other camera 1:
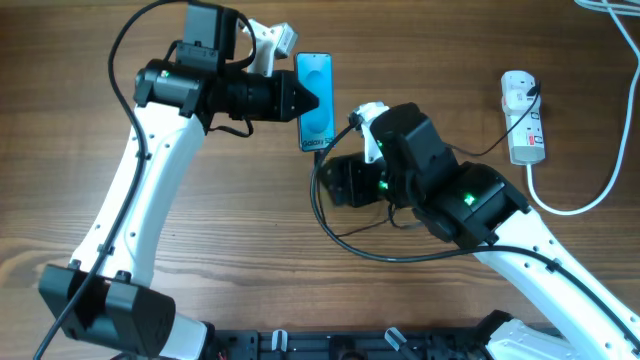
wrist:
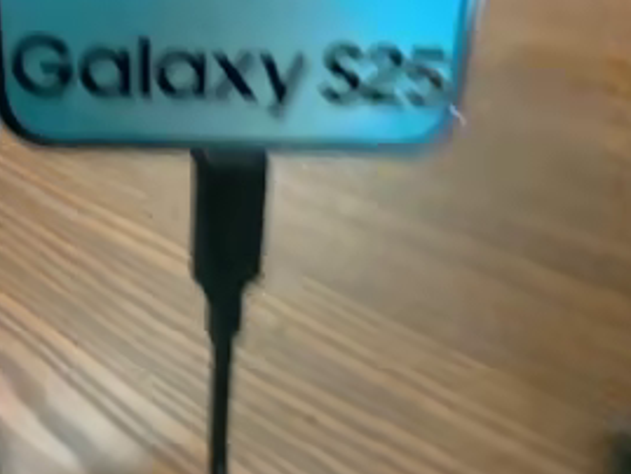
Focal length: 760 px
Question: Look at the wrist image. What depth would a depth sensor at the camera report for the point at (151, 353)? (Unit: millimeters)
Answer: 391 mm.

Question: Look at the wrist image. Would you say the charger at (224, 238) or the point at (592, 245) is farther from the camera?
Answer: The point at (592, 245).

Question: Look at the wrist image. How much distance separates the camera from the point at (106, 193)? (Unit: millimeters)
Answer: 415 mm.

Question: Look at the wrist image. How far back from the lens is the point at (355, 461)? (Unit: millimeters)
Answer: 341 mm.

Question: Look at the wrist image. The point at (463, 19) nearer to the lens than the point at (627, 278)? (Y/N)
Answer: Y.

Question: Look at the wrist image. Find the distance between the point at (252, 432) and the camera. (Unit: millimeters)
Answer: 363 mm.

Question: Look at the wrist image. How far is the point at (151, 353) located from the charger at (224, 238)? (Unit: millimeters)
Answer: 279 mm.

